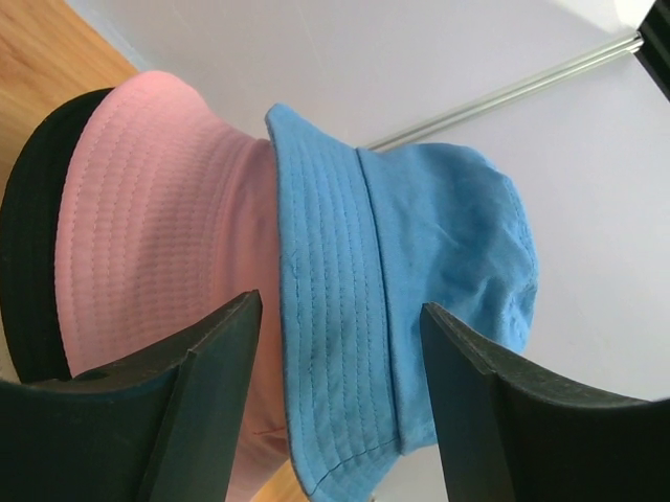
- As seen in the photo, which lies farther from the camera: the spot at pixel (655, 301) or the spot at pixel (303, 362)?
A: the spot at pixel (303, 362)
B: the spot at pixel (655, 301)
- B
- What distance is there between the spot at pixel (605, 116) and the spot at pixel (655, 301)?
A: 2.006 m
B: 0.724 m
C: 1.206 m
D: 0.435 m
- D
- Find the distance between the spot at pixel (247, 468) and the spot at pixel (303, 362).
A: 0.011 m
B: 0.022 m
C: 0.047 m
D: 0.098 m
- D
- Estimate the distance from the camera to the spot at pixel (247, 468).
A: 0.328 m
B: 0.215 m
C: 0.766 m
D: 0.502 m
- B
- Is the distance from the camera to the spot at pixel (120, 322) smaller than the distance from the camera to the spot at pixel (546, 483)?
A: No
B: Yes
- A
- Okay, the spot at pixel (605, 116) versus the spot at pixel (89, 84): which one's closer to the camera?
A: the spot at pixel (605, 116)
B: the spot at pixel (89, 84)
- B
